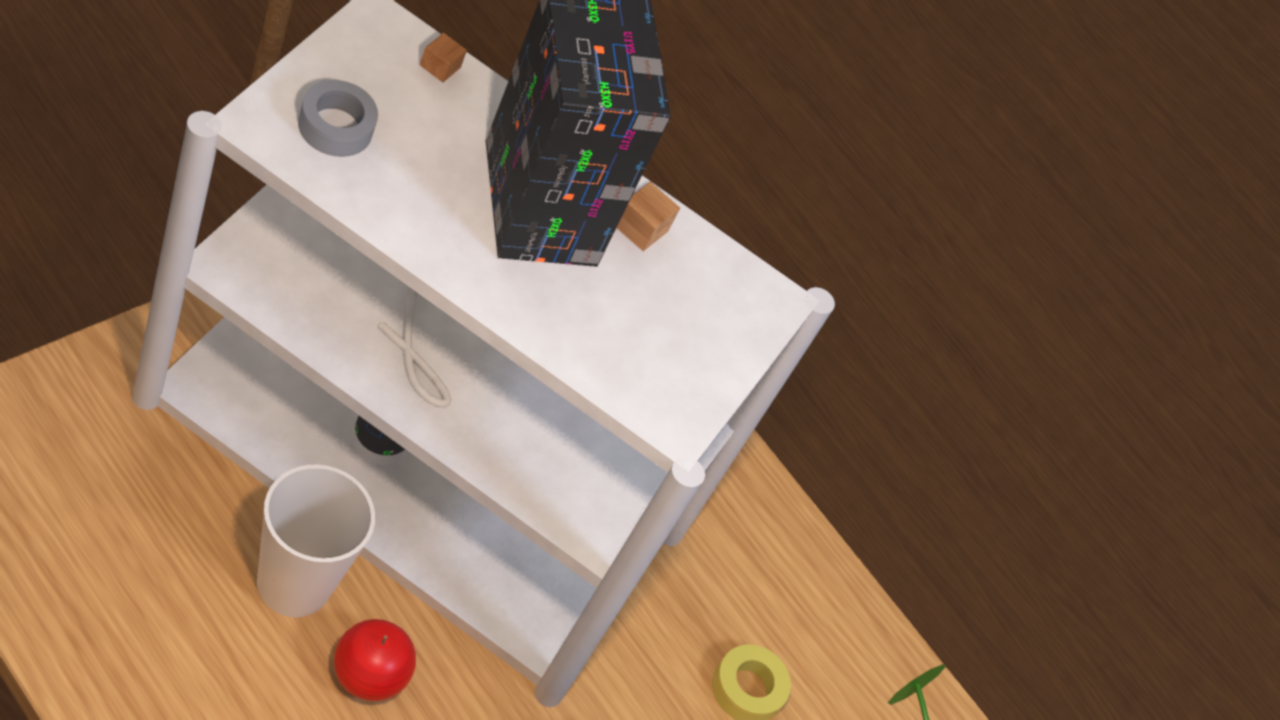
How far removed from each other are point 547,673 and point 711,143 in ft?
4.840

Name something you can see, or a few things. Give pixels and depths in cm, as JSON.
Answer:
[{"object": "cube", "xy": [443, 57], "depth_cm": 140.8}]

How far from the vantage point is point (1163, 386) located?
290.0 cm

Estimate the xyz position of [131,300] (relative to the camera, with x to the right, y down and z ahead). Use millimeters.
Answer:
(-608, -71, 2458)

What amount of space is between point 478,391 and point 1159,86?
6.770ft

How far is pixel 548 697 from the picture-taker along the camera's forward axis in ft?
5.071

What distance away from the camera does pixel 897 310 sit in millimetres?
2826

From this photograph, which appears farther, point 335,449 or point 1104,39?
point 1104,39

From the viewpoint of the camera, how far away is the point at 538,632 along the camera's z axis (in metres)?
1.575

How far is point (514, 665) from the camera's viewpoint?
1.564m

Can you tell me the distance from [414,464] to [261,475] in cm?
12.1

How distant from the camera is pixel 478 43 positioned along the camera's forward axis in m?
2.865

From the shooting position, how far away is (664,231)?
55.11 inches

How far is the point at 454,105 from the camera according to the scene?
1415 millimetres

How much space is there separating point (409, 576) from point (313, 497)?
10.8 cm

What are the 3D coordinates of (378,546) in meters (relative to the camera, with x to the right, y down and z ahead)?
(-0.200, 0.143, 1.574)

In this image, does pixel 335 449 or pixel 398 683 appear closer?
pixel 398 683

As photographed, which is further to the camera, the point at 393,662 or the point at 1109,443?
the point at 1109,443
